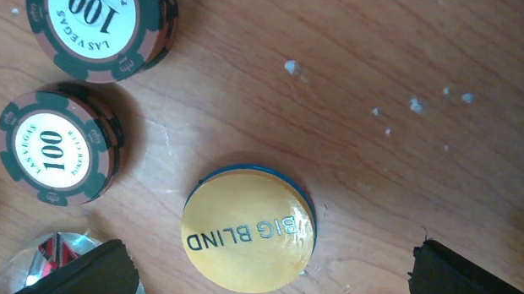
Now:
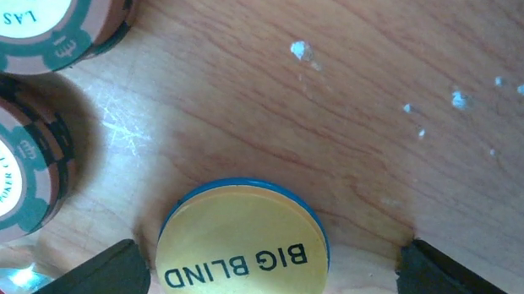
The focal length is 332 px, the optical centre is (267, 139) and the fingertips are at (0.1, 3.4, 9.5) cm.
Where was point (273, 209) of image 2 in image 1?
[270, 188]
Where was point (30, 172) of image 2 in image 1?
[95, 153]
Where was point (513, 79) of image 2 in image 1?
[458, 90]
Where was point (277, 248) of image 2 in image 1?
[273, 220]
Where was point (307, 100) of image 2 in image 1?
[297, 105]
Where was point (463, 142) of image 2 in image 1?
[422, 139]
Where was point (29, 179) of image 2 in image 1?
[94, 158]
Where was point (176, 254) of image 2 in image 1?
[195, 223]
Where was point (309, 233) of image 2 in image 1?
[299, 208]
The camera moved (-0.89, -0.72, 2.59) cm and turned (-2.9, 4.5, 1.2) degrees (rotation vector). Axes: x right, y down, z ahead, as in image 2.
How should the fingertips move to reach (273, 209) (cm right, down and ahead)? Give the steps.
In image 1: (270, 188)
Lens distortion: small
Corrected for the turn = (270, 188) rotated by (2.9, -4.5, -1.2) degrees = (245, 171)
Disparity in y = 171 - 209 = -38 px
Pixels from centre = 171 - 139 = 32 px
Depth = (focal length × move down - pixels from centre × move ahead) / disparity = (332 × (-0.72) - 32 × 2.59) / (-38) = (-239.04 - 82.88) / (-38) = -321.92 / (-38) = 8.5 cm
Right of the camera = (x - centre x) × depth / focal length = (273 - 267) × 8.5 / 332 = 0.2 cm
Down from the camera = (y - centre y) × depth / focal length = (209 - 139) × 8.5 / 332 = 1.8 cm
Offset = (right, down, depth) - fingertips = (0.2, 1.8, 8.5) - (0.1, 3.4, 9.5) = (0.1, -1.6, -1.0) cm
Would closing now pinch that exact spot? no
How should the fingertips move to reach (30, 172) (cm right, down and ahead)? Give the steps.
In image 1: (95, 153)
Lens distortion: small
Corrected for the turn = (95, 153) rotated by (2.9, -4.5, -1.2) degrees = (61, 140)
Disparity in y = 140 - 172 = -32 px
Pixels from centre = 140 - 139 = 1 px
Depth = (focal length × move down - pixels from centre × move ahead) / disparity = (332 × (-0.72) - 1 × 2.59) / (-32) = (-239.04 - 2.59) / (-32) = -241.63 / (-32) = 7.6 cm
Right of the camera = (x - centre x) × depth / focal length = (30 - 267) × 7.6 / 332 = -5.4 cm
Down from the camera = (y - centre y) × depth / focal length = (172 - 139) × 7.6 / 332 = 0.8 cm
Offset = (right, down, depth) - fingertips = (-5.4, 0.8, 7.6) - (0.1, 3.4, 9.5) = (-5.5, -2.6, -1.9) cm
Would closing now pinch that exact spot? no
